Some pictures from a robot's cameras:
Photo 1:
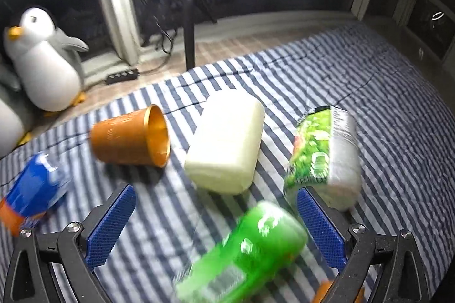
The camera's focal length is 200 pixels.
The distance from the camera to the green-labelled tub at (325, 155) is 16.6 centimetres.
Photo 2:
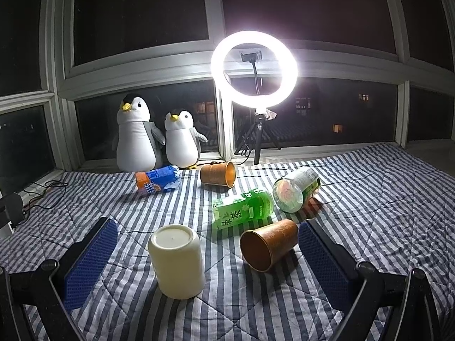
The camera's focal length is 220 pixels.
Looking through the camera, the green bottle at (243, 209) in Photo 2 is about 42.6 centimetres away.
